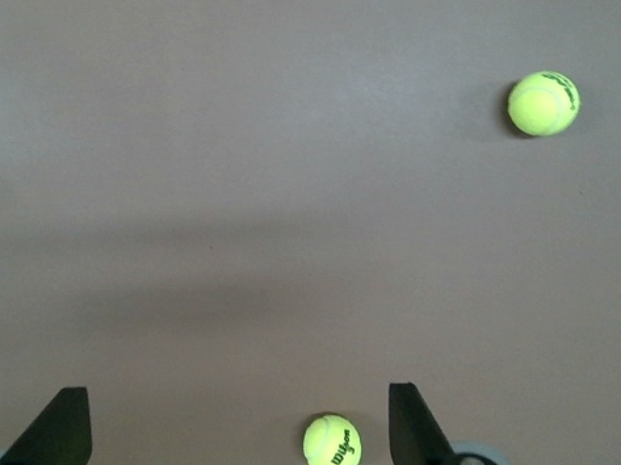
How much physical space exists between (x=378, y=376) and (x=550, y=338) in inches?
8.17

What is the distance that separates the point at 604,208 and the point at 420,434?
574 millimetres

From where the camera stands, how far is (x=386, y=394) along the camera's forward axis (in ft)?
2.10

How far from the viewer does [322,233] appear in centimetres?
60.5

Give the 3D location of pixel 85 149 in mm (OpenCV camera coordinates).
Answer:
(-269, -100, 586)

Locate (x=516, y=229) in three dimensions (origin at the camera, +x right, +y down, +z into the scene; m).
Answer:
(0.237, -0.005, 0.605)

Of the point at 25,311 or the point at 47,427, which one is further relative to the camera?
the point at 25,311

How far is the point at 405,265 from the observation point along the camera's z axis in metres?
0.61

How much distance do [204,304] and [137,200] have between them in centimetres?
15.0

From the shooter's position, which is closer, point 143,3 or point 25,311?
point 143,3

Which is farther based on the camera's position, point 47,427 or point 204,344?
point 204,344

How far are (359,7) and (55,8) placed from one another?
352mm

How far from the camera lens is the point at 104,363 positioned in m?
0.63

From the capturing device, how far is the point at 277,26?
0.56 meters

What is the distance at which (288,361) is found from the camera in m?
0.63

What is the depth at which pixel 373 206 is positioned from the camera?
0.60 meters

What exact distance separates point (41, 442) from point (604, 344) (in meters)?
0.66

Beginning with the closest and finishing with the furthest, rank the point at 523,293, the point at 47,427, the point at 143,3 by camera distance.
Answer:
the point at 47,427, the point at 143,3, the point at 523,293

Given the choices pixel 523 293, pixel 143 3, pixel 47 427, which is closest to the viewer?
pixel 47 427

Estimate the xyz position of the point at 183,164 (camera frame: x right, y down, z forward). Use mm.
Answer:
(-151, -80, 590)

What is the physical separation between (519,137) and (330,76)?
0.738ft

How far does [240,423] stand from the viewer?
2.119 ft

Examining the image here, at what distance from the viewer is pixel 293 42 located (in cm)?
56.7
